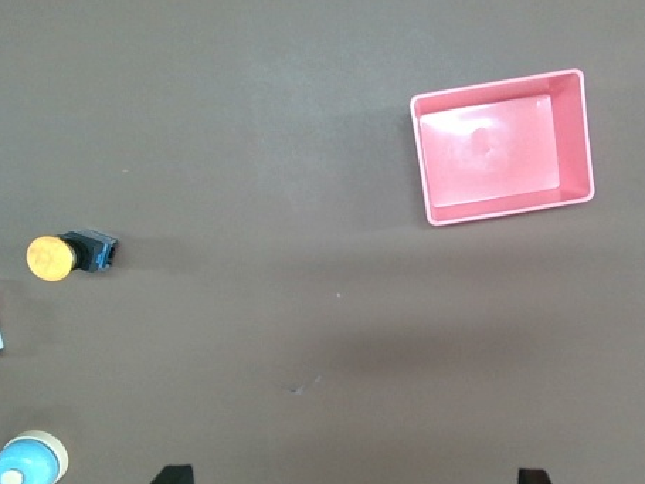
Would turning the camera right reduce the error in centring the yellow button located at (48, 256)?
no
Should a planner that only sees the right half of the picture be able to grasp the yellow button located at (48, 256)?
no
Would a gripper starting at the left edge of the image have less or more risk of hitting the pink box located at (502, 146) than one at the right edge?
less
